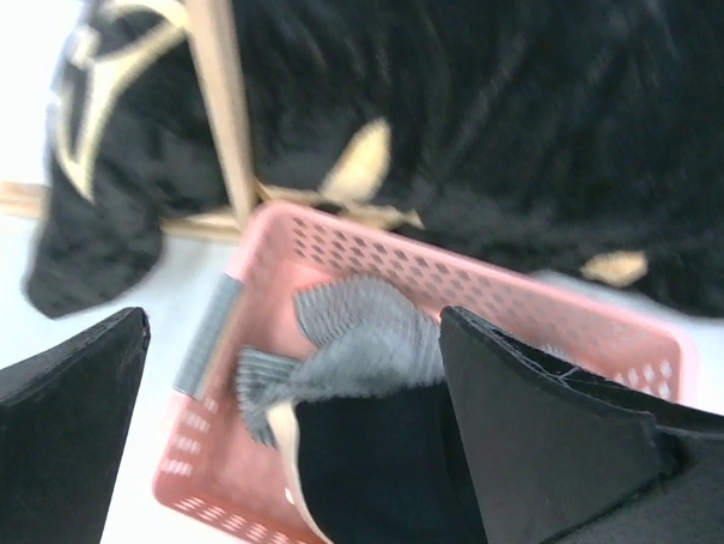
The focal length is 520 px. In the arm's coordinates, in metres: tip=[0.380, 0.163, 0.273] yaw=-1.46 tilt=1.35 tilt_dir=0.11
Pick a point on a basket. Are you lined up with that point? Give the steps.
Basket: pixel (510, 285)
Going straight down, the gripper lands at: (299, 423)
Gap right in the picture ≈ 0.140 m
Gap up in the picture ≈ 0.084 m
Picture right, in the arm's axes = (cos(yaw), sin(yaw)) = (cos(-1.46), sin(-1.46)) = (0.111, -0.994)
Picture up, in the arm's axes = (-sin(yaw), cos(yaw)) = (0.994, 0.111)
Move = gap right · picture right + gap up · picture up = 0.140 · (0.111, -0.994) + 0.084 · (0.994, 0.111) = (0.099, -0.130) m
Target = tip + move = (0.380, 0.163) + (0.099, -0.130) = (0.479, 0.033) m
Distance to move = √(0.099² + (-0.130)²) = 0.163 m
Lined up (within 0.02 m)? 0.163 ≥ 0.02, so no
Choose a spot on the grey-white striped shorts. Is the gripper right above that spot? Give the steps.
Grey-white striped shorts: pixel (372, 342)
Going straight down, the gripper lands at: (299, 423)
Gap right in the picture ≈ 0.049 m
Gap up in the picture ≈ 0.050 m
Picture right, in the arm's axes = (cos(yaw), sin(yaw)) = (cos(-1.46), sin(-1.46)) = (0.111, -0.994)
Picture up, in the arm's axes = (-sin(yaw), cos(yaw)) = (0.994, 0.111)
Move = gap right · picture right + gap up · picture up = 0.049 · (0.111, -0.994) + 0.050 · (0.994, 0.111) = (0.055, -0.043) m
Target = tip + move = (0.380, 0.163) + (0.055, -0.043) = (0.435, 0.120) m
Distance to move = √(0.055² + (-0.043)²) = 0.070 m
Lined up (within 0.02 m)? 0.070 ≥ 0.02, so no
